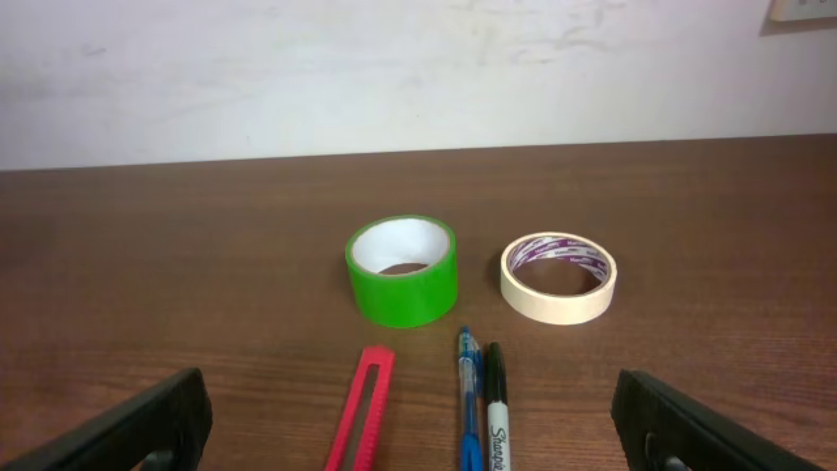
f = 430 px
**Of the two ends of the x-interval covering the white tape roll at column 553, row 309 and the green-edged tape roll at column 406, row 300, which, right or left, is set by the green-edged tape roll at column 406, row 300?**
left

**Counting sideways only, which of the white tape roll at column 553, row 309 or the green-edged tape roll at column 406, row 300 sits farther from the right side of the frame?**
the green-edged tape roll

